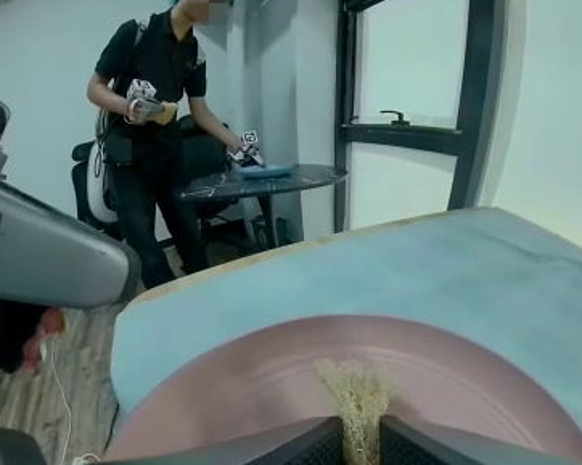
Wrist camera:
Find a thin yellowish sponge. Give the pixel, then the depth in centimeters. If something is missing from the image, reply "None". column 357, row 409, 8.2 centimeters
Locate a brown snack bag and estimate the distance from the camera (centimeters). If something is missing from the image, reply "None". None
